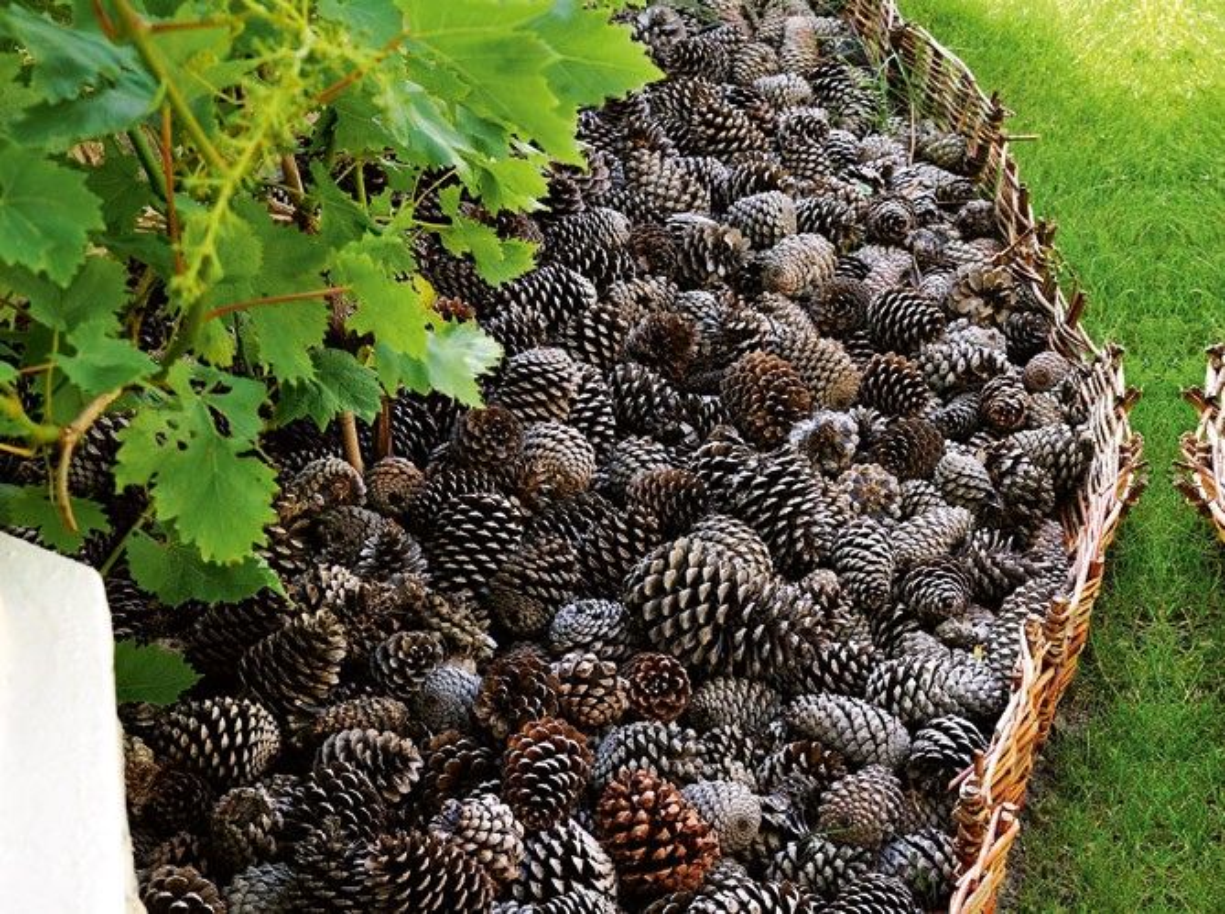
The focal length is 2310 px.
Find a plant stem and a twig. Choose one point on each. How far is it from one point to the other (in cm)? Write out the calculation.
Plant stem: at (70, 446), depth ≈ 122.5 cm
Twig: at (171, 187), depth ≈ 120.1 cm
Gap across the image ≈ 14.6 cm
Depth gap = 122.5 - 120.1 = 2.4 cm
Distance = √(gap across the image² + depth gap²) = √(14.6² + 2.4²) = 14.8 cm
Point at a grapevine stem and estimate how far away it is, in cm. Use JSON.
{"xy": [275, 301], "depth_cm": 130.4}
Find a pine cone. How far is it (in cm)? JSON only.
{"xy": [218, 739], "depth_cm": 149.8}
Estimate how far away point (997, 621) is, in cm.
172.5
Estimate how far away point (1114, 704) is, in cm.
183.0
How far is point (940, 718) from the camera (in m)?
1.62
